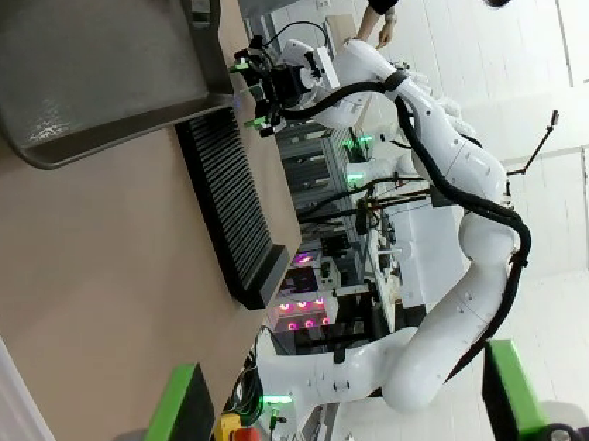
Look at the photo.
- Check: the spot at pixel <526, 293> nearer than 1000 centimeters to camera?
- yes
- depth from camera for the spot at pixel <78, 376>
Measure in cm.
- roughly 41.9 centimeters
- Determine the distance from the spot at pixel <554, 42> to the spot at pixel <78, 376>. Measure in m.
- roughly 4.369 meters
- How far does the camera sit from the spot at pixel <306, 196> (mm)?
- roughly 2757 millimeters
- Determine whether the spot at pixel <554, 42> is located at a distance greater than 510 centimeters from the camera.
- no
